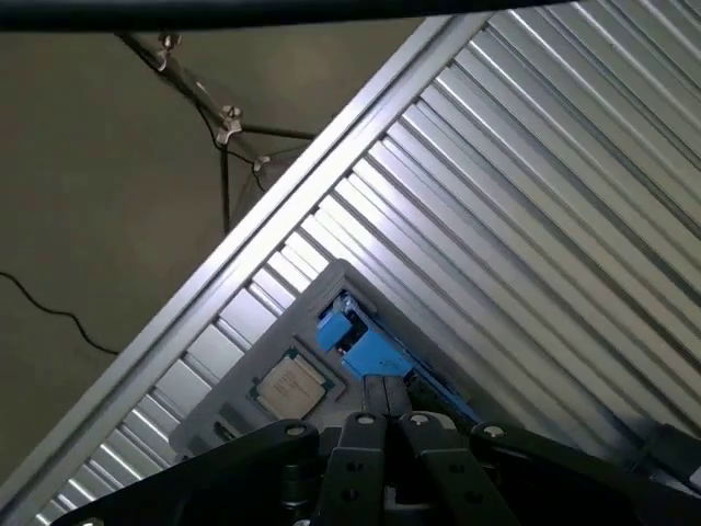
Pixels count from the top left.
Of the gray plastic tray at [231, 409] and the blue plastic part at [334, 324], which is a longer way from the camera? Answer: The gray plastic tray.
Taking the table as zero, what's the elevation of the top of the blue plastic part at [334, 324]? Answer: 167 millimetres.
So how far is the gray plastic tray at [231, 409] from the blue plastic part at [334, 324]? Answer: 193 millimetres.
